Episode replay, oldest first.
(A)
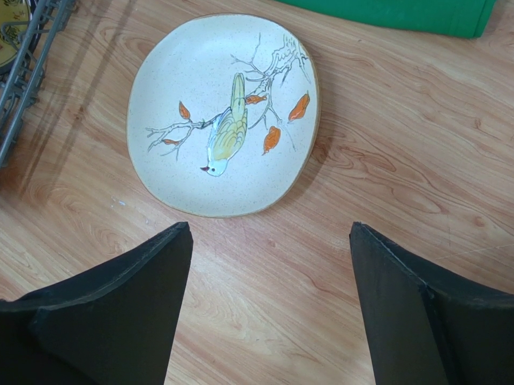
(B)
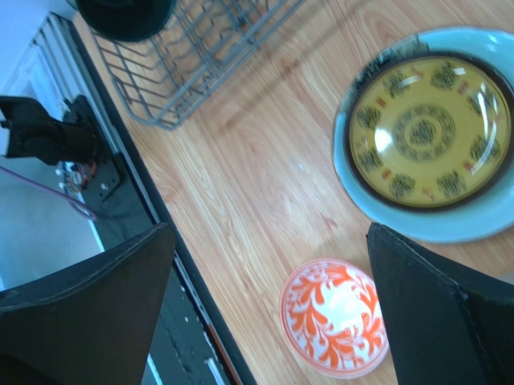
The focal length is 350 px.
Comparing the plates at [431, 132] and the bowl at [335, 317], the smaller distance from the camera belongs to the plates.
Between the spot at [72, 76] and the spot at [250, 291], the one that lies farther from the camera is the spot at [72, 76].
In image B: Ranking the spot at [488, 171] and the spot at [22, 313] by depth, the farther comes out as the spot at [488, 171].
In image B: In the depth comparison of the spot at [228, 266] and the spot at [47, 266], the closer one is the spot at [228, 266].
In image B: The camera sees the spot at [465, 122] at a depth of 0.303 m.
